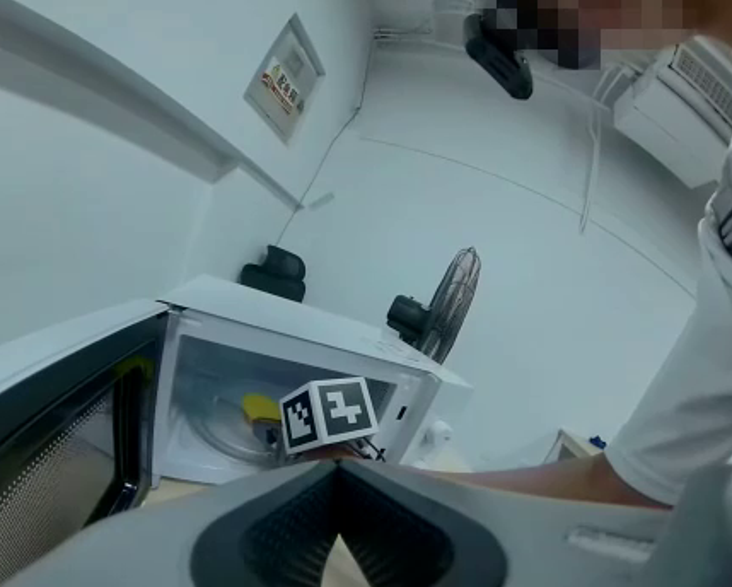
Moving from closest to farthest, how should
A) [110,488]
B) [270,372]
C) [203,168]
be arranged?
[110,488], [270,372], [203,168]

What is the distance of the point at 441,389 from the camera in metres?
0.340

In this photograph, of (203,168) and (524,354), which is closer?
(203,168)

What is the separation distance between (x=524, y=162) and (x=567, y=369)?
1.375 meters

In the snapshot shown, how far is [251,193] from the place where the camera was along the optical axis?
126.5cm

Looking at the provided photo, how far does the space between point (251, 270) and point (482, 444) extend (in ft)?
5.948

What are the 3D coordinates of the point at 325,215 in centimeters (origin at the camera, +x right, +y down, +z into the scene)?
(-27.2, -54.0, 175.7)

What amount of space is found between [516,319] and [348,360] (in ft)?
5.082

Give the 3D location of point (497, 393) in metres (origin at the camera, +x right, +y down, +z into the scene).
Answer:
(0.853, 0.607, 1.495)

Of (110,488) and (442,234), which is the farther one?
(442,234)

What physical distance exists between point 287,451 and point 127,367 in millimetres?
178

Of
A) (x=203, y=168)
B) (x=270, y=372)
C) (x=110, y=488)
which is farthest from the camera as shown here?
(x=203, y=168)

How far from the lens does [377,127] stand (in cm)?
176.1

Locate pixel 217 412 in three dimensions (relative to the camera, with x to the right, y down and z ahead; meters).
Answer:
(-0.254, 0.200, 0.365)

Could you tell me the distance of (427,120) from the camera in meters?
1.708

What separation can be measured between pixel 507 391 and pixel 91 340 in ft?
6.064

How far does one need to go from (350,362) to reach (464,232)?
1.525m

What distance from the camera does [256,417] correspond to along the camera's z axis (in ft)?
1.108

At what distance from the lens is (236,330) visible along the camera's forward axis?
9.47 inches

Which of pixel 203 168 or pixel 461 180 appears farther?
pixel 461 180

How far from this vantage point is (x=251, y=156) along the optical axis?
1.098m

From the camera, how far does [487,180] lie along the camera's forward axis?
1.612 meters

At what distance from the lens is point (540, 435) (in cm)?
143.2
